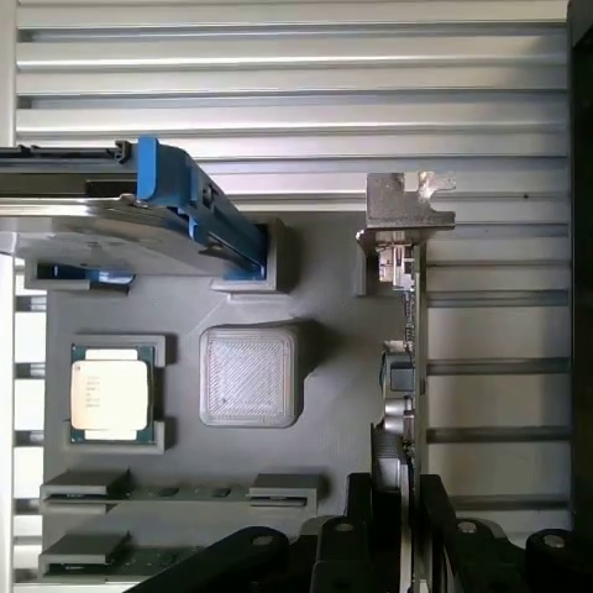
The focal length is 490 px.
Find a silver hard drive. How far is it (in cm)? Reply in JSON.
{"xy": [61, 227], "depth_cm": 15.0}
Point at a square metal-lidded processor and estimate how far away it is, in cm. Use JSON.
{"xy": [109, 392], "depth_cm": 26.3}
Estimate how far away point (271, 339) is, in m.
0.14
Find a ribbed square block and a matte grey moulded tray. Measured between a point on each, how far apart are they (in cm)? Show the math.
Ribbed square block: at (251, 374), depth ~ 13.7 cm
Matte grey moulded tray: at (326, 428), depth ~ 27.8 cm
Gap across the image ~ 5.3 cm
Depth gap = 27.8 - 13.7 = 14.1 cm
Straight-line distance = sqrt(gap across the image**2 + depth gap**2) = sqrt(5.3**2 + 14.1**2) = 15.1 cm
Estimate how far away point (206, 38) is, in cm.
29.0
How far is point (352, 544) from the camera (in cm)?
9.5
